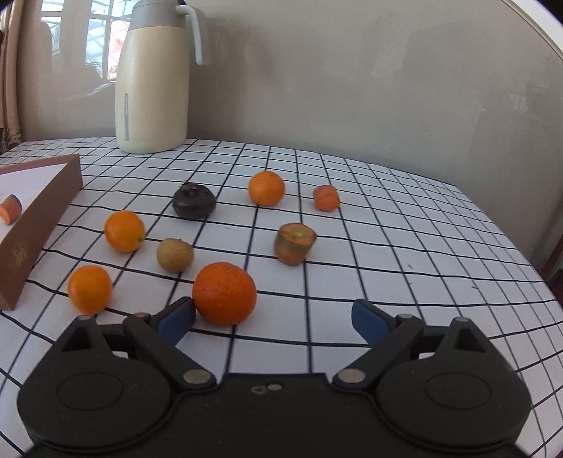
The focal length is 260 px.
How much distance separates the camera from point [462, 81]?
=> 38.5 centimeters
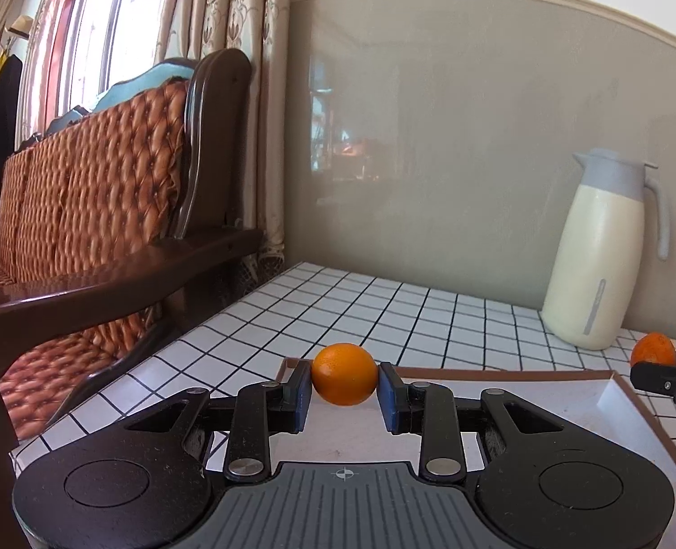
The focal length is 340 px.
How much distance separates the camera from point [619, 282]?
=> 32.8 centimeters
